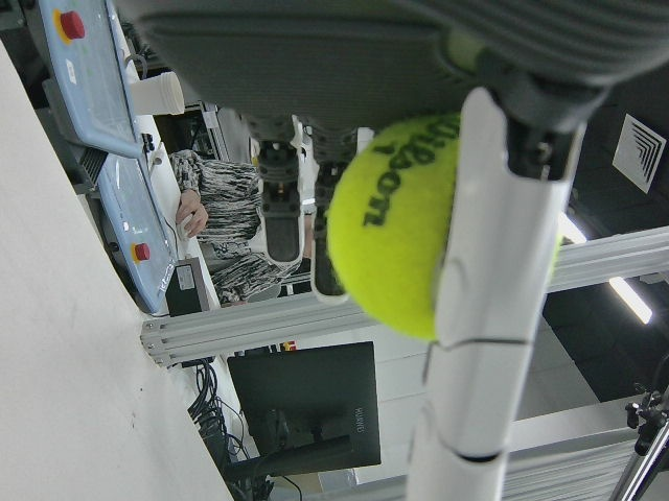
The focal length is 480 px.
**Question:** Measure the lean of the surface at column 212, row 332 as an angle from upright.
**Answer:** Approximately 7°.

